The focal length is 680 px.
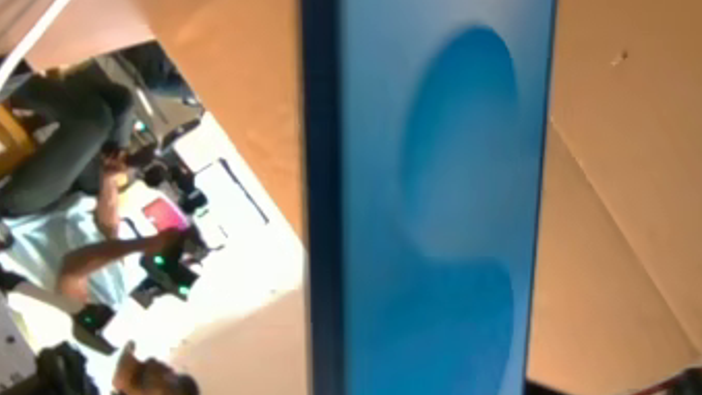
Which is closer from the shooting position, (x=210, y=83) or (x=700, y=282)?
(x=700, y=282)

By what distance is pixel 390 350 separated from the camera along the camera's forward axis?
0.12m

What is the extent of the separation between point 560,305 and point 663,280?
0.461 ft

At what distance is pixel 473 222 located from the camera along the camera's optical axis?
0.446 ft

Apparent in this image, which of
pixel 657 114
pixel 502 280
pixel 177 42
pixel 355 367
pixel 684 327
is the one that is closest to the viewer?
pixel 355 367

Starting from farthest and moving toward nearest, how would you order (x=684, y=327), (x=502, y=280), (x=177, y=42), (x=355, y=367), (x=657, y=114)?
(x=177, y=42) → (x=684, y=327) → (x=657, y=114) → (x=502, y=280) → (x=355, y=367)

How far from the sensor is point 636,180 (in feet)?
2.78

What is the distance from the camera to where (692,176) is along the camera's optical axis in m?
0.83

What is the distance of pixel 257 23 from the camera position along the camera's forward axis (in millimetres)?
944

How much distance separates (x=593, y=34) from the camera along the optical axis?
31.86 inches

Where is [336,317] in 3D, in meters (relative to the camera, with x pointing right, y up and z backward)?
(-0.002, -0.019, -0.109)

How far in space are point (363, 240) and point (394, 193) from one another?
10mm

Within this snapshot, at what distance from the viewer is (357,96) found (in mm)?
100

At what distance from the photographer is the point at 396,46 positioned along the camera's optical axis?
0.10 metres

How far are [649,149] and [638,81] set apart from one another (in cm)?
8.9

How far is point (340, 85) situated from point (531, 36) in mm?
63

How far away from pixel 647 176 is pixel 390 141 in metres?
0.82

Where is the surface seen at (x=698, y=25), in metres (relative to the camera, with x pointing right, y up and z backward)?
(0.416, 0.205, -0.774)

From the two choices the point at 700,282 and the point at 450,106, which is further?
the point at 700,282

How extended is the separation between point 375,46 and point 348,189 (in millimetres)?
22

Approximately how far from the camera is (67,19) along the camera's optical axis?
0.63 meters

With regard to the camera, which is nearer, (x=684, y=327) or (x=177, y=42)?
(x=684, y=327)

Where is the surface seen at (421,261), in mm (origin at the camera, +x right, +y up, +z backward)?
(13, -12, -123)
